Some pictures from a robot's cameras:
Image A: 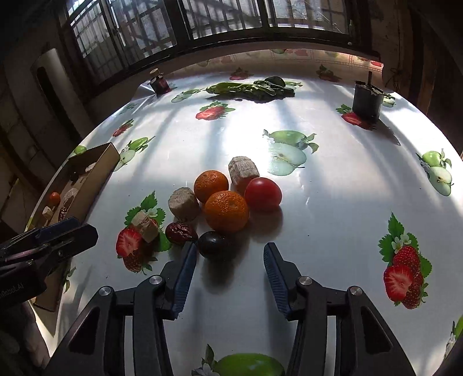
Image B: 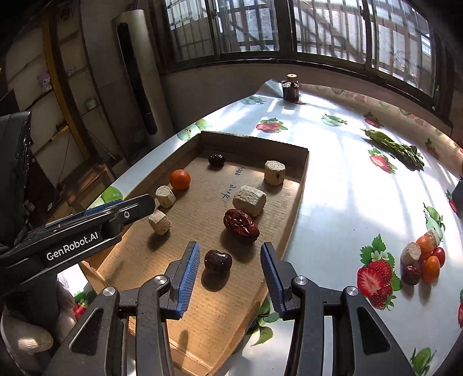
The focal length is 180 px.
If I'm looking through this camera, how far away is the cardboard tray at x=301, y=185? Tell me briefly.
Looks like 21.1 centimeters.
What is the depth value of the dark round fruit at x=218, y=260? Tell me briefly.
Around 16.0 centimeters.
